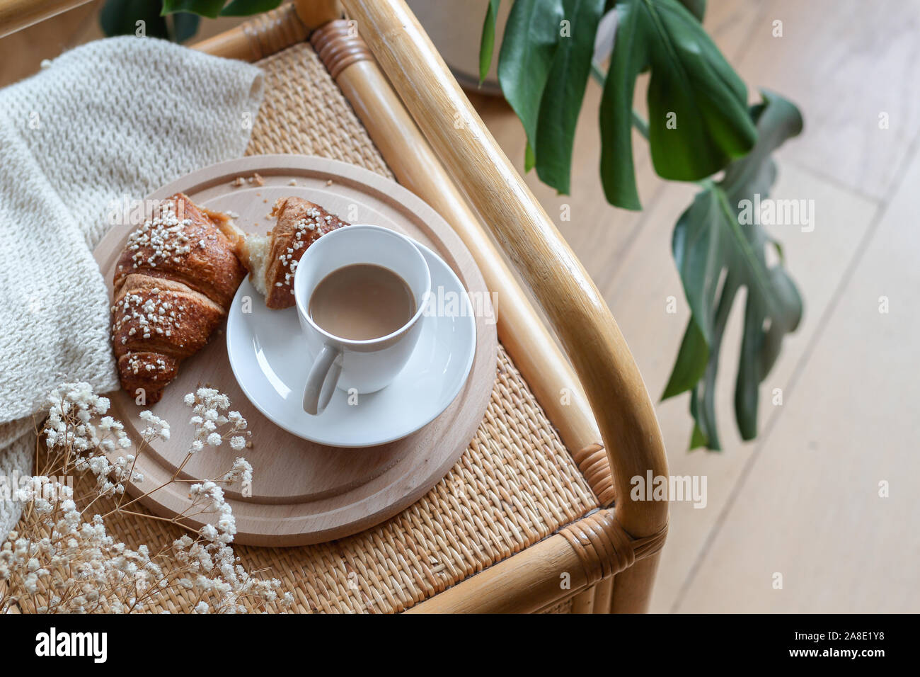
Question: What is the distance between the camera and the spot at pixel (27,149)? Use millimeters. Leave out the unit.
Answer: 754

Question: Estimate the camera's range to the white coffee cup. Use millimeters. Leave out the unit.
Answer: 658

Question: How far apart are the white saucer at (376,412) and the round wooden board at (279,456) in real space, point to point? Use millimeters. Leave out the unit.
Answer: 62

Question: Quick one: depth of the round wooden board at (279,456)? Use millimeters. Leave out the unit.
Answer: 703

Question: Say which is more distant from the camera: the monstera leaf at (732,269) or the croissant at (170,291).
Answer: monstera leaf

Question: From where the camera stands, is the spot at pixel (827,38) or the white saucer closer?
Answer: white saucer

